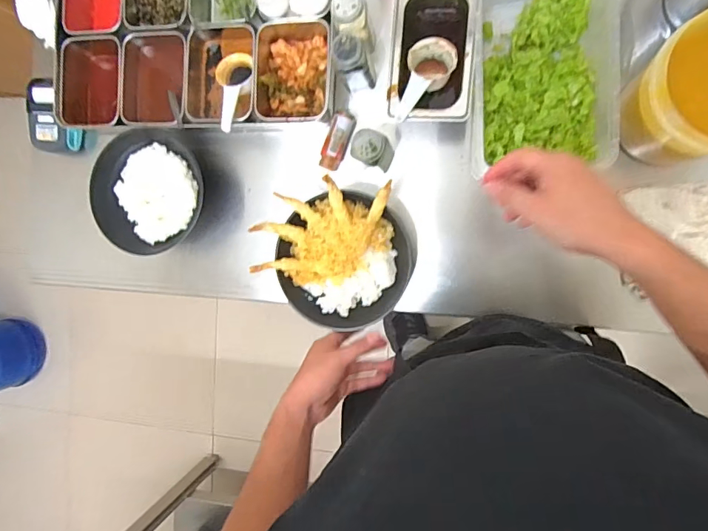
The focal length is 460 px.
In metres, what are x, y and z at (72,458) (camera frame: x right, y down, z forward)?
(-1.009, 0.690, 1.628)

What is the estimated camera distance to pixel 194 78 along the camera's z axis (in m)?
0.665

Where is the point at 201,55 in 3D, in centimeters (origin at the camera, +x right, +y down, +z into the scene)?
(-22.0, -30.4, 66.1)

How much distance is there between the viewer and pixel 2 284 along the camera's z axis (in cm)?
151.0

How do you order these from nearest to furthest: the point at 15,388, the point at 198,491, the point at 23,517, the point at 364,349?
1. the point at 364,349
2. the point at 198,491
3. the point at 15,388
4. the point at 23,517

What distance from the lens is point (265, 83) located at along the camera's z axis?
64.4 cm

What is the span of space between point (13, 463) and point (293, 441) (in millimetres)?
1647

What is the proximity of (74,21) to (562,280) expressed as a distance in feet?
2.839

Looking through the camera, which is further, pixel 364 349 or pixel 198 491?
pixel 198 491

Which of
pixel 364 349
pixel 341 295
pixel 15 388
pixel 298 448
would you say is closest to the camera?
pixel 298 448

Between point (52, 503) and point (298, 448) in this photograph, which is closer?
point (298, 448)

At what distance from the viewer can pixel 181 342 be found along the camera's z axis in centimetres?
147.1

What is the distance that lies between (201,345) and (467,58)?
49.05 inches

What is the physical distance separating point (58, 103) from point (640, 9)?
0.859 meters

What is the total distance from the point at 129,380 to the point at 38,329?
0.373 m

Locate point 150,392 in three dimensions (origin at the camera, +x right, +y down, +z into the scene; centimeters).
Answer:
(-65.6, 40.9, 147.2)

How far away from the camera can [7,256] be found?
1532 mm

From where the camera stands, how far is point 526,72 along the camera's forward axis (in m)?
0.582

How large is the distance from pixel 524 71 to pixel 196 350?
1279mm

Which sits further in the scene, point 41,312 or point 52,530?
point 52,530

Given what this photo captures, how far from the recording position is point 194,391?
1505 mm

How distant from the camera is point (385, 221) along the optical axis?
1.988ft

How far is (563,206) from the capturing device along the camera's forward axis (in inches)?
15.36
